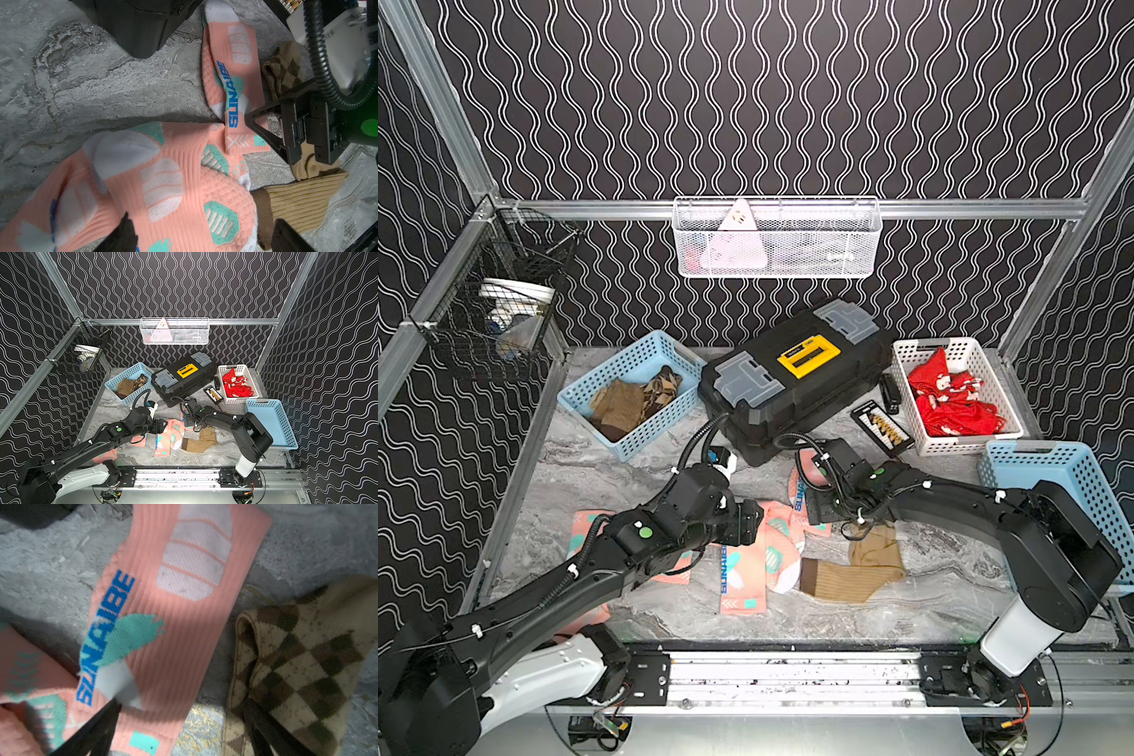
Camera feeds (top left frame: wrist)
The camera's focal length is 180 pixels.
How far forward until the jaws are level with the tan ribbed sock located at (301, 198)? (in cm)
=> Roughly 13.6 centimeters.
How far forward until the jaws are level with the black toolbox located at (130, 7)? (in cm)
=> Roughly 10.4 centimeters.
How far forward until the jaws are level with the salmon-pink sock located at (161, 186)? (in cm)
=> Roughly 8.1 centimeters.
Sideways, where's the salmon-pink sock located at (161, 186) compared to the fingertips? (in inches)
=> Just about 1.8 inches left.
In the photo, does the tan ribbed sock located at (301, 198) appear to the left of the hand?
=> No.
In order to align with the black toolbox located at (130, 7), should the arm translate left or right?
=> Left.
